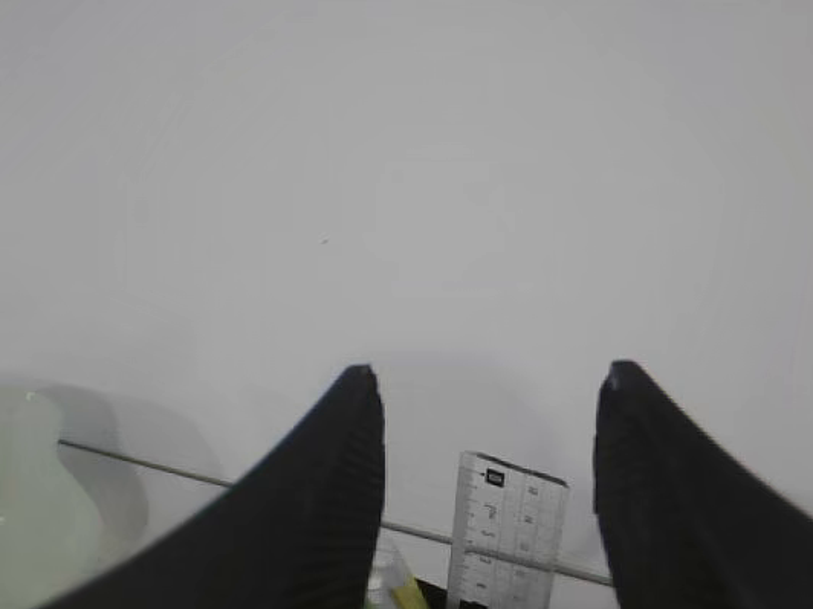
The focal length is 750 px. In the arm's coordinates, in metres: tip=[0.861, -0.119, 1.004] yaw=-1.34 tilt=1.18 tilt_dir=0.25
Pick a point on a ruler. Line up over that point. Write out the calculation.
Ruler: pixel (505, 539)
Going straight down, the gripper lands: below the picture
Gap right in the picture ≈ 0.003 m
Gap up in the picture ≈ 0.018 m
Picture right, in the arm's axes = (cos(yaw), sin(yaw)) = (cos(-1.34), sin(-1.34)) = (0.229, -0.973)
Picture up, in the arm's axes = (-sin(yaw), cos(yaw)) = (0.973, 0.229)
Move = gap right × picture right + gap up × picture up = 0.003 × (0.229, -0.973) + 0.018 × (0.973, 0.229) = (0.018, 0.001) m
Target = tip + move = (0.861, -0.119) + (0.018, 0.001) = (0.879, -0.118) m
Distance to move = √(0.018² + 0.001²) = 0.018 m
Lined up to begin with (within 0.02 m)? 0.018 < 0.02, so yes
